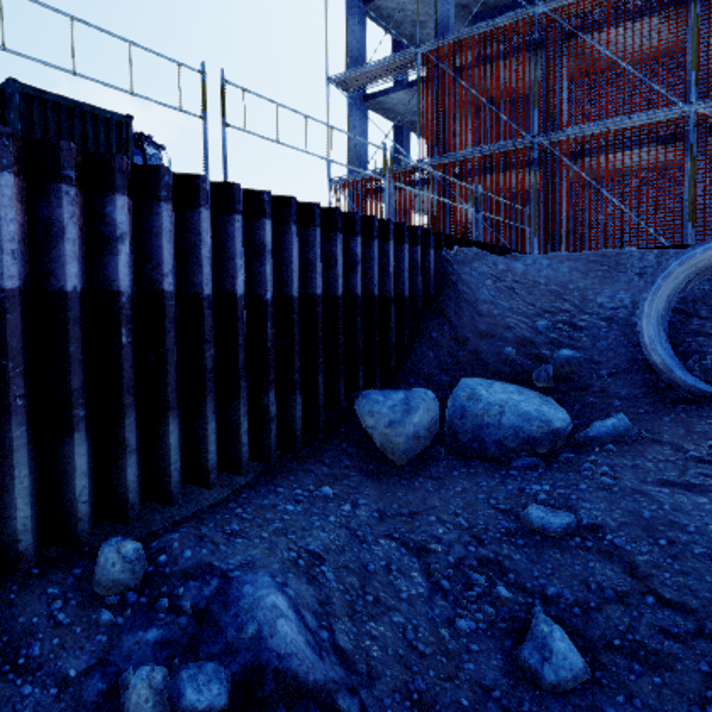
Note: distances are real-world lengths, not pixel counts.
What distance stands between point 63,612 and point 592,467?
5411 mm

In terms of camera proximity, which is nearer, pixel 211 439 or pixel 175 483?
pixel 175 483

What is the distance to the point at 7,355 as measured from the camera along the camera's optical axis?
12.8 feet

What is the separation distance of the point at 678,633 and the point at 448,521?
2026 millimetres

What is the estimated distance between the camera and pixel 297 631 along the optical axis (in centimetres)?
403

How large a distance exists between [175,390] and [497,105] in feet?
55.0

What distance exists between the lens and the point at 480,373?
8933 mm

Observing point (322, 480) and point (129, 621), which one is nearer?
point (129, 621)

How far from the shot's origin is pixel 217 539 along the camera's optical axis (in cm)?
481

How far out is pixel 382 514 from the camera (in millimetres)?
5808

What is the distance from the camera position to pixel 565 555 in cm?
532

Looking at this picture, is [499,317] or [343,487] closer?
[343,487]

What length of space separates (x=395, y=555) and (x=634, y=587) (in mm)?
2006

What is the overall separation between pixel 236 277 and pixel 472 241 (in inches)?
279

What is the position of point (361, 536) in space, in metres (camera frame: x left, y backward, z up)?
(-0.03, -5.41, -1.77)

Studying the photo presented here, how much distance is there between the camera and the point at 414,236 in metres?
9.65

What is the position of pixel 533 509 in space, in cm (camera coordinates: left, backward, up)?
(-174, -572, -154)

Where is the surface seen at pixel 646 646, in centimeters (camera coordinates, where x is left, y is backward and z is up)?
(-219, -447, -222)

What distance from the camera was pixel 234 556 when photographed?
15.2ft

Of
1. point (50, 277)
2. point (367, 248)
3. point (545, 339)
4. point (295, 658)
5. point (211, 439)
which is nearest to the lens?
point (295, 658)

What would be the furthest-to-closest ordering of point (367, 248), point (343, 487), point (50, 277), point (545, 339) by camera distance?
point (545, 339) > point (367, 248) > point (343, 487) > point (50, 277)

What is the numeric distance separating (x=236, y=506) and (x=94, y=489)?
1472 mm

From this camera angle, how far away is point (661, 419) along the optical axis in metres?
7.22
